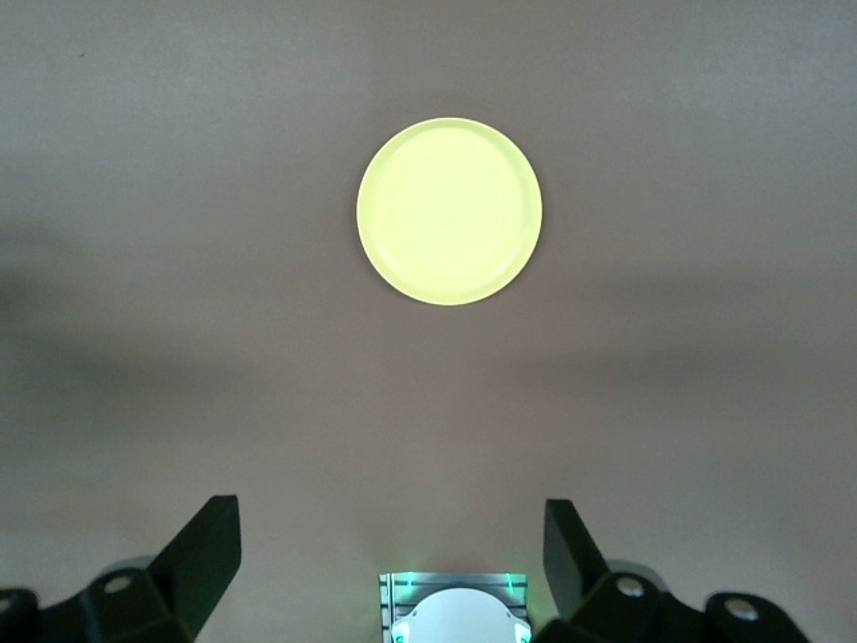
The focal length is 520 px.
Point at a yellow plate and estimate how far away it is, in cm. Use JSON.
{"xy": [450, 197], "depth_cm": 52.3}
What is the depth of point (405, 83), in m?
0.497
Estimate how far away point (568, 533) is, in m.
0.126
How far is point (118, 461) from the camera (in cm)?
62.1
